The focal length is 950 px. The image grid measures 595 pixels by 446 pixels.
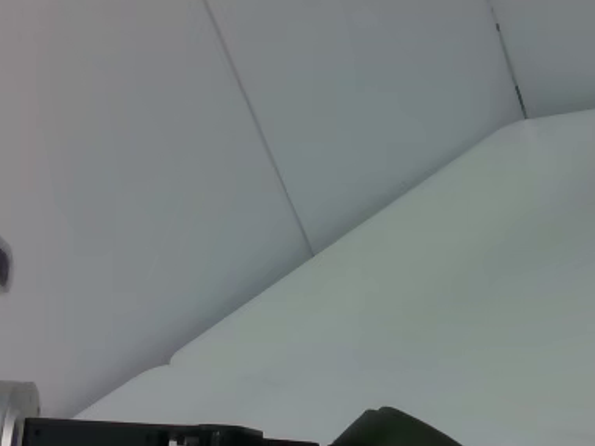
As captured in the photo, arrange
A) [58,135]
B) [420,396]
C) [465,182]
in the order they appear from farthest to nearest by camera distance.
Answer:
[465,182]
[58,135]
[420,396]

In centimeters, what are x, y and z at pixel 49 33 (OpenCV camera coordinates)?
(-23.0, -17.6, 91.4)

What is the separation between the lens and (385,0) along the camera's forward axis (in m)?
1.144

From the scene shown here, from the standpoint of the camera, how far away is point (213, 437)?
41.6 cm

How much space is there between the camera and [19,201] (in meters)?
0.900

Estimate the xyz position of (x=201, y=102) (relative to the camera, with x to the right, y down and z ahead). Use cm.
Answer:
(-10.1, -12.6, 101.1)

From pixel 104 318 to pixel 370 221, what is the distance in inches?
13.16

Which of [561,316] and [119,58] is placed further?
[119,58]

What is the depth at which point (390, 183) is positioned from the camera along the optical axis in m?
1.167

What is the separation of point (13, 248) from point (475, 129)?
619mm

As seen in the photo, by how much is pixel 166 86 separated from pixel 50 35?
0.412ft

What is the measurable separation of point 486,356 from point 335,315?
22.5cm

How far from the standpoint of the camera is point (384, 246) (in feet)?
3.275

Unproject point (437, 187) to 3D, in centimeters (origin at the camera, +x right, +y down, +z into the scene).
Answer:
(16.7, -4.3, 112.6)

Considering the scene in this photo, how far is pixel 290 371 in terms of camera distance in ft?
2.572

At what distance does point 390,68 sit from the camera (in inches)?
45.50

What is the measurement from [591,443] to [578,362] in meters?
0.098

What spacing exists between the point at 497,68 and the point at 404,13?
16.5 cm

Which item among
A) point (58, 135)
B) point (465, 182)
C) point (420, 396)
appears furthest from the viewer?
point (465, 182)

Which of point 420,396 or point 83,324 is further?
point 83,324

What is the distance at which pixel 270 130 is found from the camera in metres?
1.063

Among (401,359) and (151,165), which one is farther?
(151,165)

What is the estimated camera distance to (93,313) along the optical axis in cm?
94.2
